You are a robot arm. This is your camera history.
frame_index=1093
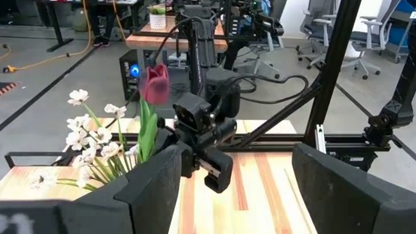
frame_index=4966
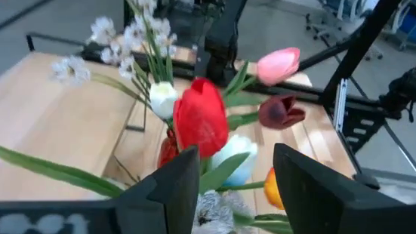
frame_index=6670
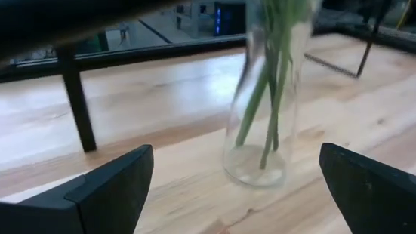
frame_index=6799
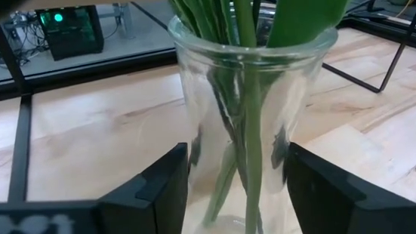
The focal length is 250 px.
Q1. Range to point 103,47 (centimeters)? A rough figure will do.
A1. 258

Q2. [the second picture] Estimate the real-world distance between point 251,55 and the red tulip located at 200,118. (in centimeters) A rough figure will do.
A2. 294

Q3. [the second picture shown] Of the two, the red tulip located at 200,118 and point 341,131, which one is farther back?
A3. point 341,131

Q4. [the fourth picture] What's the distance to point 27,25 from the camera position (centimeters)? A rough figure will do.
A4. 243

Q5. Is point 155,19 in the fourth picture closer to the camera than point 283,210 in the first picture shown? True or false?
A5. False.

